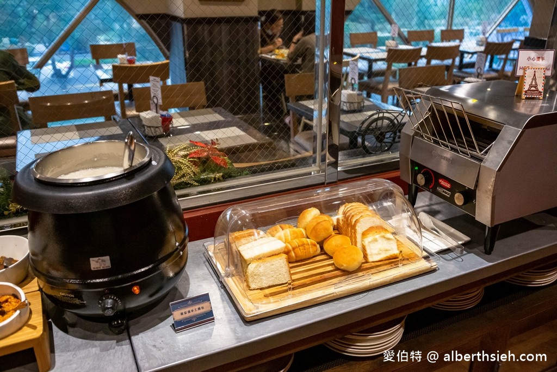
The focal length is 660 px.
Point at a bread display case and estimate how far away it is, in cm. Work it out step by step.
Pixel: (317, 246)
Opposite edges: (211, 264), (419, 227)
Apparent span = sqrt((419 - 211)**2 + (264 - 227)**2) = 211 px
Actual span ~ 50.4 cm
Depth = focal length * actual span / apparent span = 660 * 50.4 / 211 = 157.6 cm
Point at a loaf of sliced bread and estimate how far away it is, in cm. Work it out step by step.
Pixel: (365, 224)
Opposite edges: (341, 206), (393, 257)
Apparent span = sqrt((393 - 341)**2 + (257 - 206)**2) = 73 px
Actual span ~ 18.0 cm
Depth = focal length * actual span / apparent span = 660 * 18.0 / 73 = 162.7 cm
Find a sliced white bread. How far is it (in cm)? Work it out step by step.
Pixel: (268, 272)
Opposite edges: (246, 279), (288, 265)
Apparent span = sqrt((288 - 246)**2 + (279 - 265)**2) = 44 px
Actual span ~ 10.1 cm
Depth = focal length * actual span / apparent span = 660 * 10.1 / 44 = 151.5 cm
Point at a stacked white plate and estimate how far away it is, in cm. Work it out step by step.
Pixel: (370, 340)
Opposite edges: (329, 348), (403, 330)
Apparent span = sqrt((403 - 329)**2 + (348 - 330)**2) = 76 px
Actual span ~ 18.2 cm
Depth = focal length * actual span / apparent span = 660 * 18.2 / 76 = 158.1 cm
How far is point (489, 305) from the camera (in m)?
1.79
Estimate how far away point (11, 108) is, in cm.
153.8
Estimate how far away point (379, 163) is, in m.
1.96
